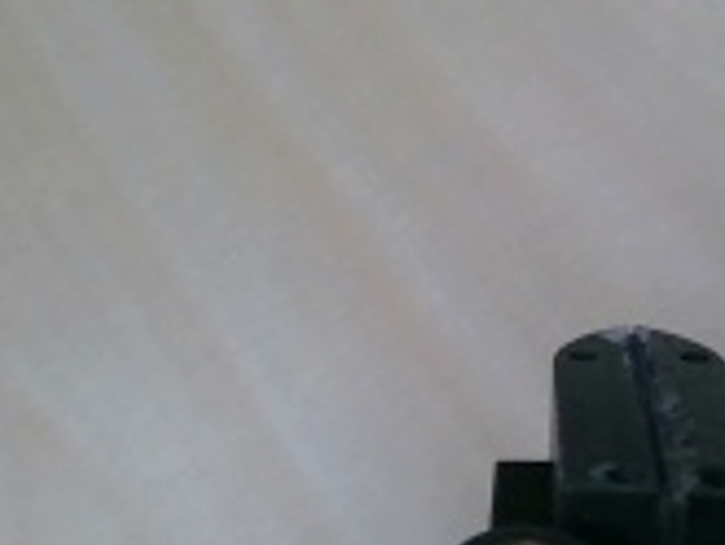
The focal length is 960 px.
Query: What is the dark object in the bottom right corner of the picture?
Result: Part of the robot's gripper
Query: How much distance separates the camera from pixel x=371, y=516? Measure in centimeters.
Result: 14.6 centimetres, roughly.
Query: In the actual world, pixel x=134, y=94 is how far from the pale wooden table at pixel x=50, y=204? Measure in centimeters.
Result: About 2.6 centimetres apart.
Query: Taking pixel x=705, y=432 as the closer one, how much farther is pixel x=63, y=28? Measure in centimeters.
Result: Roughly 12.8 centimetres.
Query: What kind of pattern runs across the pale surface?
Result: Soft, blurry diagonal streaks
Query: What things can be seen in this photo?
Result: A pale, streaked surface and part of a dark gripper are in view.
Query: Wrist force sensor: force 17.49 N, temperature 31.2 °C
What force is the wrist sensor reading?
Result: 17.49 N
Query: I'd like the distance from the camera to the pale wooden table at pixel x=50, y=204. Measure in centimeters.
Result: Depth: 19.0 centimetres.
